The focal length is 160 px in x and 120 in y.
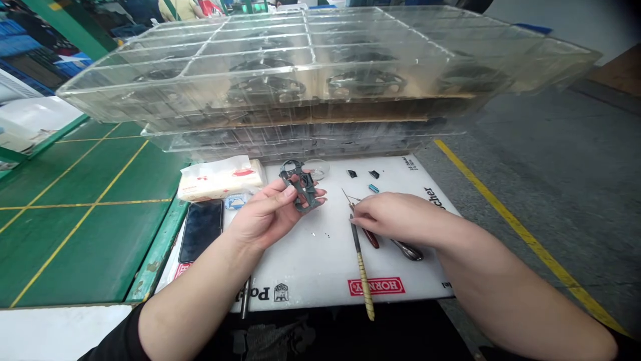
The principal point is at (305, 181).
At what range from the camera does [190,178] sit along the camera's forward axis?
34.2cm

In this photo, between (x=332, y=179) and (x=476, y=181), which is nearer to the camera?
(x=332, y=179)

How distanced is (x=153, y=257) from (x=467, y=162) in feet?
6.774

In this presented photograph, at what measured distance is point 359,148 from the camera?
392 mm

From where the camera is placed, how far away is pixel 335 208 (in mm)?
347

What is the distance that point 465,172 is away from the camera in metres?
1.323

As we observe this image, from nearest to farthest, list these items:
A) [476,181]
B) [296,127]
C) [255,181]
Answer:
[296,127]
[255,181]
[476,181]

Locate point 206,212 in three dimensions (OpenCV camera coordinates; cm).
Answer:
(-22.2, 9.1, 35.4)

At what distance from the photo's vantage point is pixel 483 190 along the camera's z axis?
1235mm

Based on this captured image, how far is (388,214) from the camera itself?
0.219m

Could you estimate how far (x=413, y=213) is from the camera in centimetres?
20.6

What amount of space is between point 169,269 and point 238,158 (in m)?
0.316

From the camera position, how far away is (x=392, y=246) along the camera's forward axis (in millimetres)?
291

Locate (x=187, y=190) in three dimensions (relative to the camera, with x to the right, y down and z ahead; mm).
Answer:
(-246, 24, 332)

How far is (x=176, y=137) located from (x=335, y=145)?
315mm

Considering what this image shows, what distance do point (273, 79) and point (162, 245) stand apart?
459mm

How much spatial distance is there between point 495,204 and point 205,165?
6.112 ft

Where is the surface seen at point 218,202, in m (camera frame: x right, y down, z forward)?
(-0.200, 0.062, 0.367)

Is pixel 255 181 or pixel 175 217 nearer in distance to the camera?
pixel 255 181

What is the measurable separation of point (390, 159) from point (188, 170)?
487 mm

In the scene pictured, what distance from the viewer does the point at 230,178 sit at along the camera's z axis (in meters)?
0.340

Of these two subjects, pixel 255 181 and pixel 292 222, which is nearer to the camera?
pixel 292 222

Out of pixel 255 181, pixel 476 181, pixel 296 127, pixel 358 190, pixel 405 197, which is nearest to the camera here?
pixel 405 197
